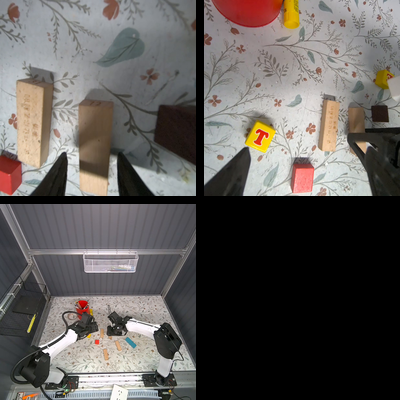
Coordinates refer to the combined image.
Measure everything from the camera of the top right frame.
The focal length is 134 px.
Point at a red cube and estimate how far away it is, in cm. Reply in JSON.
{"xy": [302, 174], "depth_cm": 19.4}
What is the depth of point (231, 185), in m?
0.073
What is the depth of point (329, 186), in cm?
22.1
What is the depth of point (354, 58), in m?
0.272
